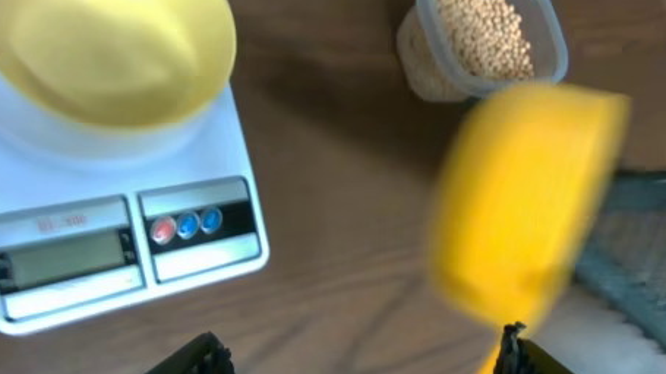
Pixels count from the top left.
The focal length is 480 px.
Is the yellow scoop located at (532, 157) positioned nearer to the camera than the pale yellow bowl located at (103, 22), or farther away from it? Answer with closer or farther.
closer
up or down in the image to move the gripper toward the yellow scoop located at (532, 157)?
up
Which horizontal direction does the yellow scoop located at (532, 157) take toward the white scale located at (111, 227) in this image, right or left?
left
Assuming the white scale located at (111, 227) stays put, should the yellow scoop located at (532, 157) be carried down or up in the picture to reach it?
down
If you use the yellow scoop located at (532, 157) as a reference, is the pale yellow bowl located at (103, 22) on the left or the right in the photo?
left
Which vertical direction in the frame gets the pale yellow bowl located at (103, 22) over to the yellow scoop located at (532, 157)?
down
Does the yellow scoop located at (532, 157) lie closer to the camera than the white scale located at (111, 227), or farther from it?
closer
